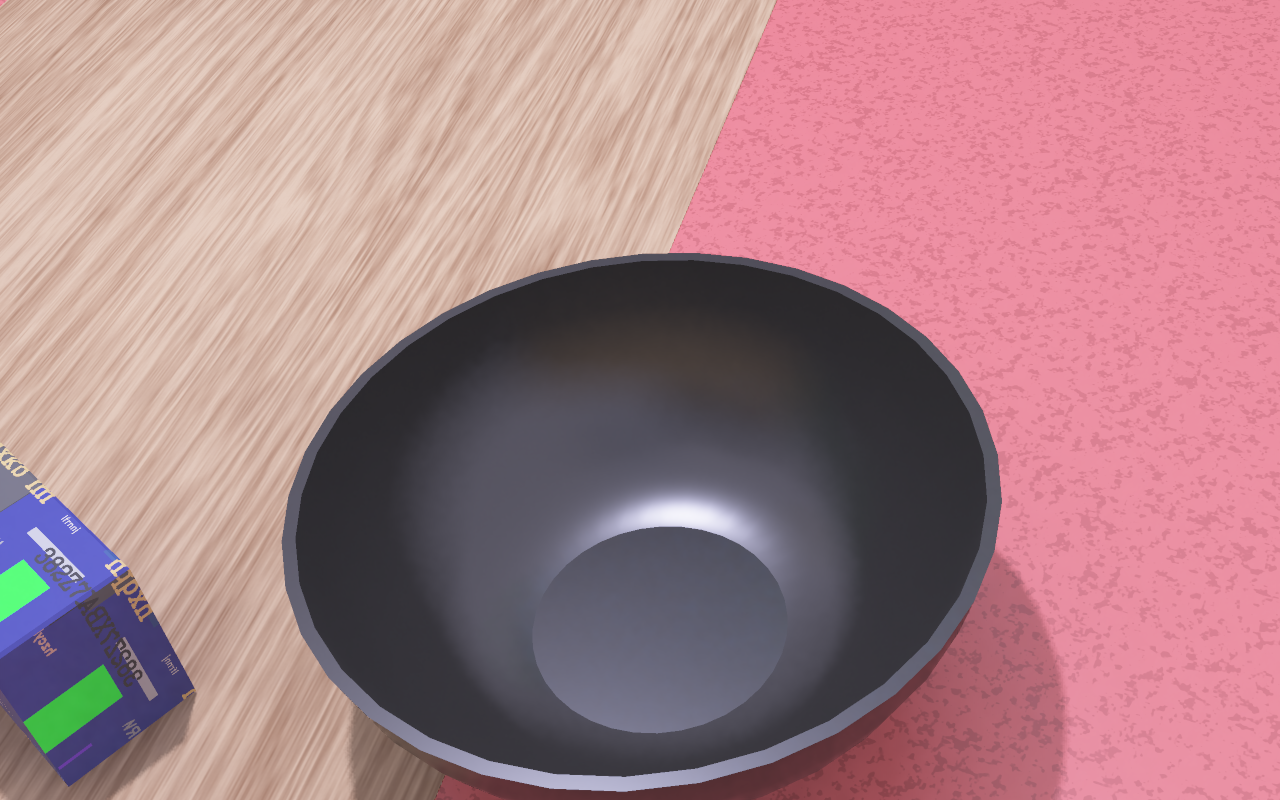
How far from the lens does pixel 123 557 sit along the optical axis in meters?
0.395

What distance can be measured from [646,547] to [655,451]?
0.027 meters

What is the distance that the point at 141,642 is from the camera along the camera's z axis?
1.112 ft

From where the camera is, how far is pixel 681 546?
1.218ft

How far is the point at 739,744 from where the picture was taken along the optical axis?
1.067ft

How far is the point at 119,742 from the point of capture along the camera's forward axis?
348 mm

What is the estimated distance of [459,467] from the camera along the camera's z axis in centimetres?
37.1

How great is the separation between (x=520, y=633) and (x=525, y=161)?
20.9 centimetres

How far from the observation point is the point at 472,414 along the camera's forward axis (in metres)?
0.373

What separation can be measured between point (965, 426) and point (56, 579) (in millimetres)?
205

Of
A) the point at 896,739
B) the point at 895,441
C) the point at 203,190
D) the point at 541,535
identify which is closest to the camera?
the point at 896,739

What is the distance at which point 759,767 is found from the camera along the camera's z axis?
263 mm

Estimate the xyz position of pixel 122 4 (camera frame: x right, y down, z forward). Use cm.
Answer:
(-22.3, -17.1, 63.1)

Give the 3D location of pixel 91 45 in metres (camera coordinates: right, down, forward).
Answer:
(-0.228, -0.147, 0.607)

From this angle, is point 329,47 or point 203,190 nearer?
point 203,190

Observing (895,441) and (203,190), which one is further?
(203,190)

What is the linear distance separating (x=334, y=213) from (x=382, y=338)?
7.3 cm
